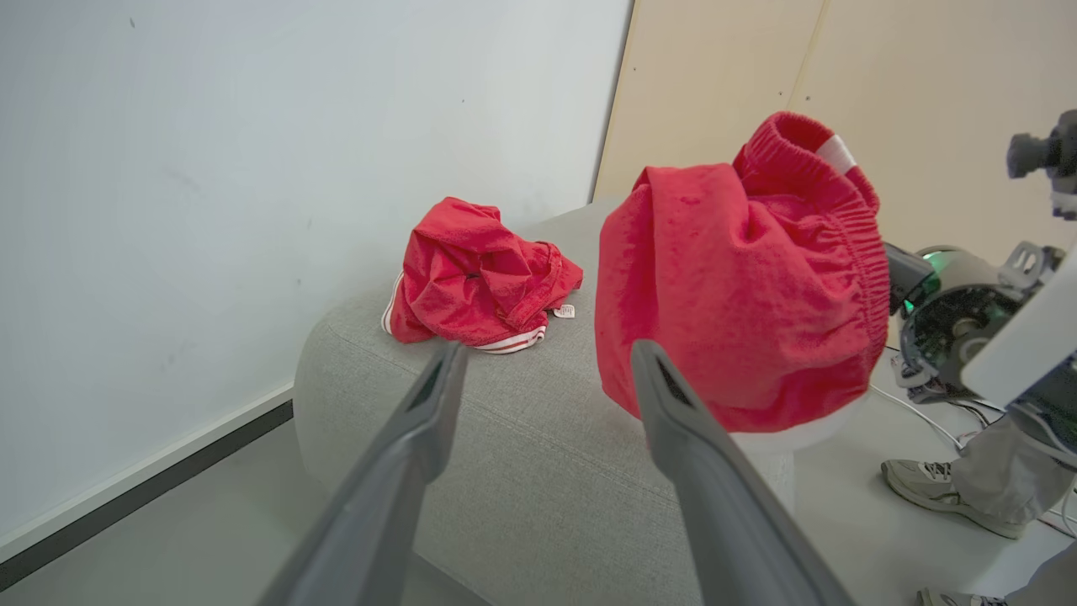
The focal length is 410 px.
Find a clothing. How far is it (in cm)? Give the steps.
Location: (484, 279)
Edge pixels: (404, 259), (547, 309)
Apparent size = sqrt((547 - 404)**2 + (309 - 259)**2) = 151 px
Physical size ~ 15.5 cm
Distance from the camera = focal length * physical size / apparent size = 410 * 15.5 / 151 = 42.1 cm
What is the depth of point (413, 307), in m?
0.402
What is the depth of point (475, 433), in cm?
38.2
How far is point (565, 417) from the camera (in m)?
0.376
